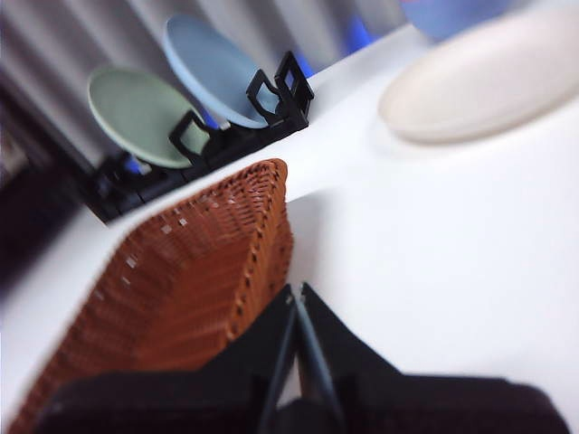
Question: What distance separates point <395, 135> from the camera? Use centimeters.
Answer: 43.1 centimeters

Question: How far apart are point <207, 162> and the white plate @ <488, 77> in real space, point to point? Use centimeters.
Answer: 41.0 centimeters

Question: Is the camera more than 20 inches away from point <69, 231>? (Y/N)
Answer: Y

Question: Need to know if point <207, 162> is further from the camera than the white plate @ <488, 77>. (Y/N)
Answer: Y

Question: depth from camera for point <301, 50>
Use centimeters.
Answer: 76.9 centimeters

